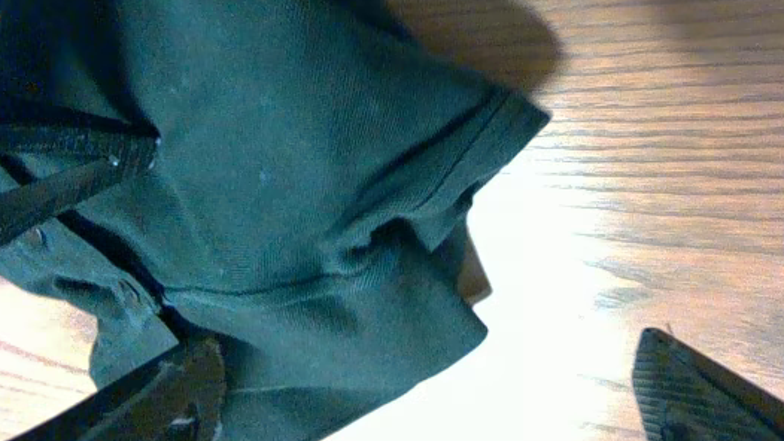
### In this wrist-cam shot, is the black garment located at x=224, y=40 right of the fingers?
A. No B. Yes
A

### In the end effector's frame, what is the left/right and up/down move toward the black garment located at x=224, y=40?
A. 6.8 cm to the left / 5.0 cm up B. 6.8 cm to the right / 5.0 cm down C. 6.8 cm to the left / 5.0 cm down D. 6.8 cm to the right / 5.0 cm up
A

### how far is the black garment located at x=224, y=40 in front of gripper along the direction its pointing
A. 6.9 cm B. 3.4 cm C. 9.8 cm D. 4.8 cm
C

